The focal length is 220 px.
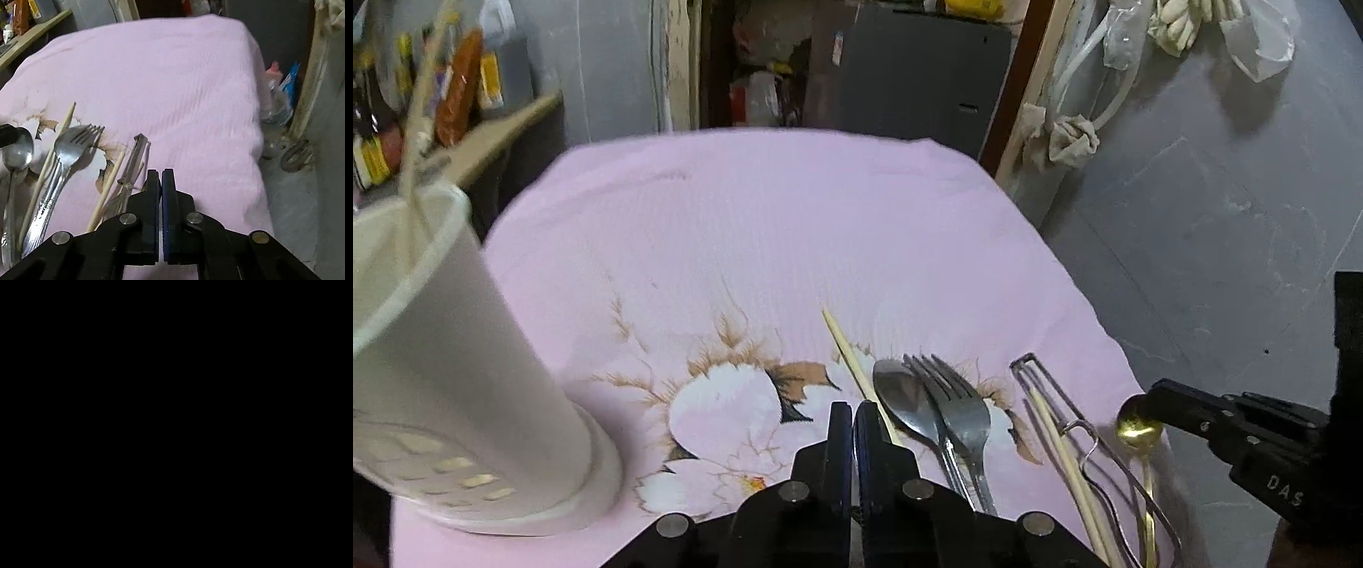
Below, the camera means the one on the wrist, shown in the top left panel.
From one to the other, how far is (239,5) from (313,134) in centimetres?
71.7

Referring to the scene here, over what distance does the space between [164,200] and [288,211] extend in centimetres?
90.9

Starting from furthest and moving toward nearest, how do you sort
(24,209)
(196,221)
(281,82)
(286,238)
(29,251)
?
(281,82)
(286,238)
(24,209)
(29,251)
(196,221)

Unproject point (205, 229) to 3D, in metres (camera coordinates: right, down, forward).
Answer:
(0.013, 0.034, 0.077)

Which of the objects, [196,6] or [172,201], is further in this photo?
[196,6]

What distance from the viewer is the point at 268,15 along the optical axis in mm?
856

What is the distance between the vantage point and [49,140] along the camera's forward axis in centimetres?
22.2

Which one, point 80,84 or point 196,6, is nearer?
point 80,84

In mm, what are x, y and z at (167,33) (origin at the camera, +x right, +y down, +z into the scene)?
(-7, -179, 330)

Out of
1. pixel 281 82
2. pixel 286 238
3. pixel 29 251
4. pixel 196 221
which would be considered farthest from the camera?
pixel 281 82

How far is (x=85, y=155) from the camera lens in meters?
0.20

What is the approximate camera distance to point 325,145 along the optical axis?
775mm

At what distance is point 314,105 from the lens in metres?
0.77

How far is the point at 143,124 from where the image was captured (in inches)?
8.59

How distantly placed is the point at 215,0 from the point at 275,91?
2.962ft

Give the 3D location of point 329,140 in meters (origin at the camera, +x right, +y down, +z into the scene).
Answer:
(0.677, 0.021, 0.742)

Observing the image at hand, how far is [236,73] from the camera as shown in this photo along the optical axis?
0.25m

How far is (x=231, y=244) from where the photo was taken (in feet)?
0.24

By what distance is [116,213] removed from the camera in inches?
6.17

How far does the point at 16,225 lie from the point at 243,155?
222mm

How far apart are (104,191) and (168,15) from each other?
1460 millimetres

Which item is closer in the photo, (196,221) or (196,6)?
(196,221)

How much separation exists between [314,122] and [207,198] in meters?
0.93
